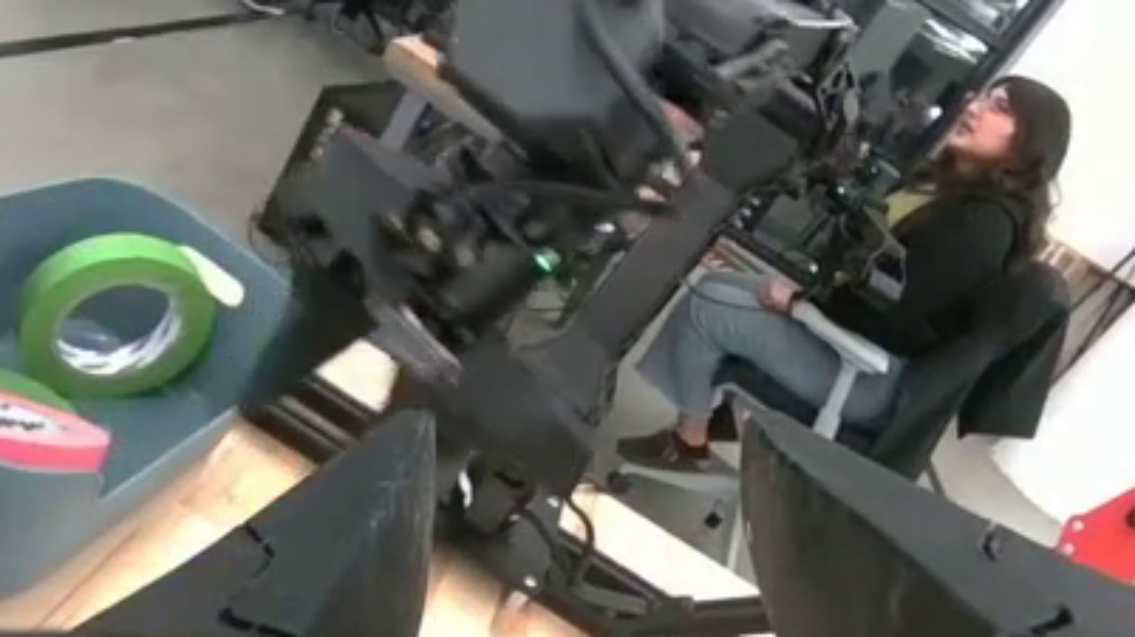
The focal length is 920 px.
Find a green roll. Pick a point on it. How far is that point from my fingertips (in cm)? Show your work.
Where the fingertips would meet: at (594, 449), depth: about 11.0 cm
Green roll: at (117, 261), depth: about 56.1 cm
Forward = object depth - fingertip depth = 56.1 - 11.0 = 45.1 cm
Right of the fingertips: about -25.1 cm
Down from the fingertips: about -3.6 cm
Total distance = sqrt(forward^2 + right^2 + down^2) = sqrt(45.1^2 + (-25.1)^2 + (-3.6)^2) = 51.7 cm
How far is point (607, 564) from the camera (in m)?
0.728
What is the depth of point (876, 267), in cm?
180.4
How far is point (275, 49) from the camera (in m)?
3.875
